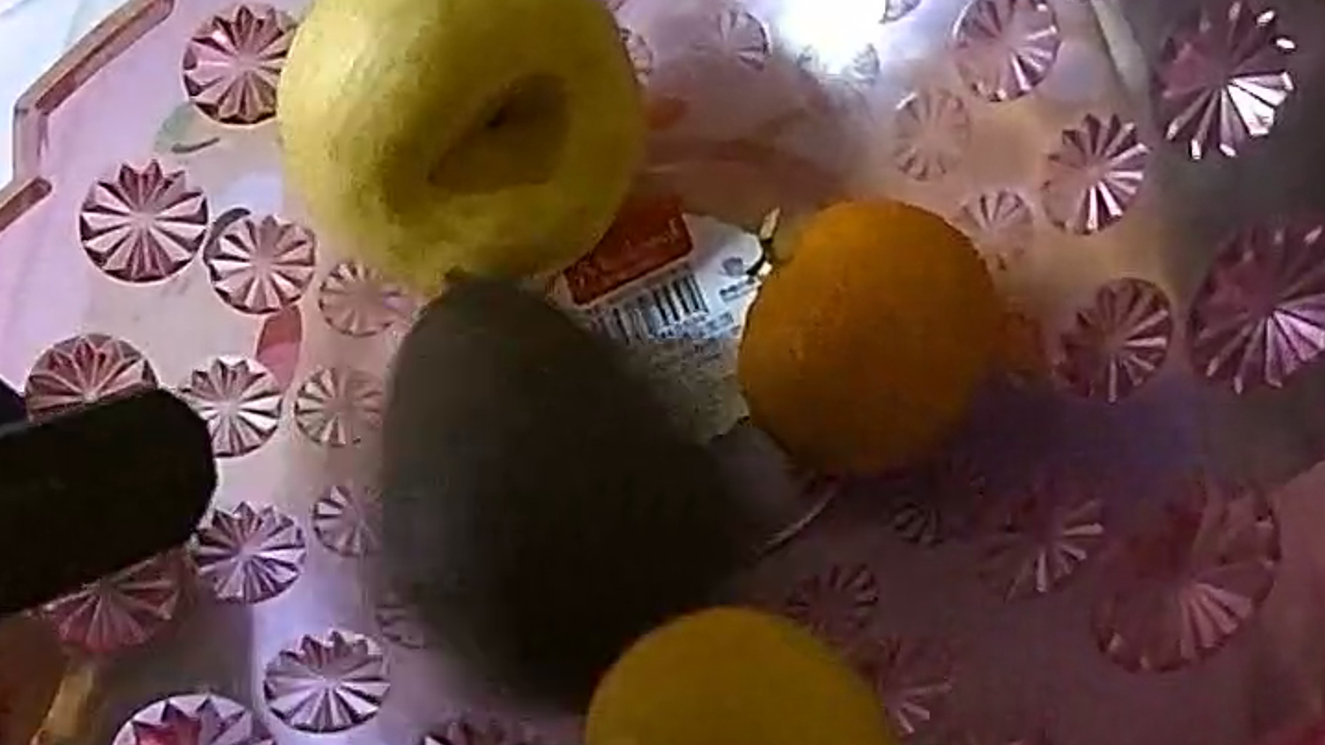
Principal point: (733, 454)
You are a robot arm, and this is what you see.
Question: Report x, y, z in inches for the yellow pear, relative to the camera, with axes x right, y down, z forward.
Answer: -1.8, -2.5, 7.0

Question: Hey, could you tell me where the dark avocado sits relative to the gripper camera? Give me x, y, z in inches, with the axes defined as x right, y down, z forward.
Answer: -1.1, 0.1, 6.1

